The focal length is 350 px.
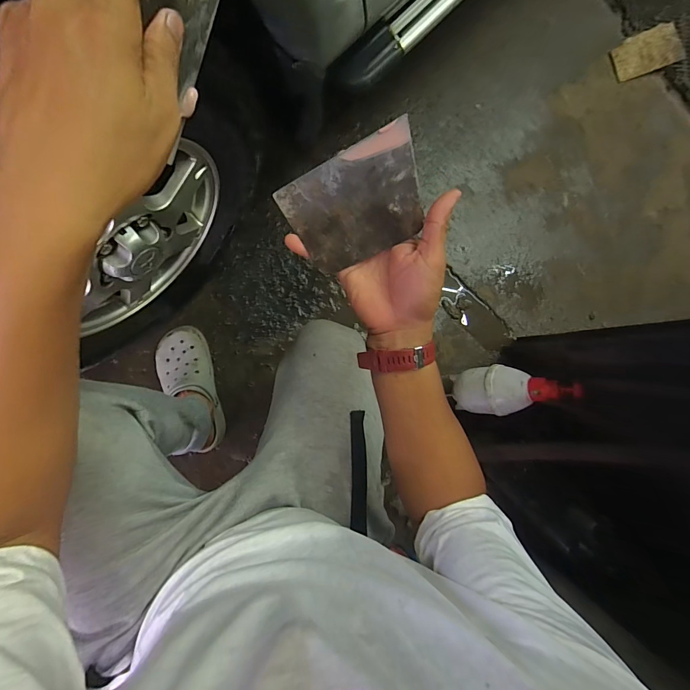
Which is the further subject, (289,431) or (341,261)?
(289,431)

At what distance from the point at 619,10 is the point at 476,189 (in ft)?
2.265

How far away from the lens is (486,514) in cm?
36.9

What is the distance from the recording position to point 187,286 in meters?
0.787

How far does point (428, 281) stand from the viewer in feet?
1.050

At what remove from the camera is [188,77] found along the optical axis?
0.913ft

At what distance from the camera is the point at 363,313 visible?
0.360 m

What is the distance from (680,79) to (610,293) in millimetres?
652

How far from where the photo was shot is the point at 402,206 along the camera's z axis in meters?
0.331

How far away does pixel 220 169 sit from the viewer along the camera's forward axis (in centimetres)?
60.7

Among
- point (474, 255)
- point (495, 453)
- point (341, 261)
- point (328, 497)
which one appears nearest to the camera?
point (341, 261)

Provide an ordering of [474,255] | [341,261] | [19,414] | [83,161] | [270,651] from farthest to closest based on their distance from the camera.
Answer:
1. [474,255]
2. [341,261]
3. [270,651]
4. [19,414]
5. [83,161]

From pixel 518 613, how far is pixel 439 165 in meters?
0.956

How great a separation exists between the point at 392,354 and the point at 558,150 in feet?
3.369

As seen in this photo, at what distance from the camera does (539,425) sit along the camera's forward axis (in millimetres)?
838

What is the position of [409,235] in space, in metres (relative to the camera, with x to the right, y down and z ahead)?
(0.061, -0.103, 0.335)

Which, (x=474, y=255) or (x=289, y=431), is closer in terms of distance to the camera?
(x=289, y=431)

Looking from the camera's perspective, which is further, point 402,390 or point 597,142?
point 597,142

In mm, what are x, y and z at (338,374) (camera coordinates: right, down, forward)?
(-10, 46, 562)

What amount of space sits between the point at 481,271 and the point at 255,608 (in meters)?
0.883

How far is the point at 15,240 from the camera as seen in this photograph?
0.182 metres

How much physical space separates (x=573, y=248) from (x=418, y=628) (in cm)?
104.8

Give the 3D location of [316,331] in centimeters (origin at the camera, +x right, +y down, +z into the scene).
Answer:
(-4.8, -2.2, 59.4)
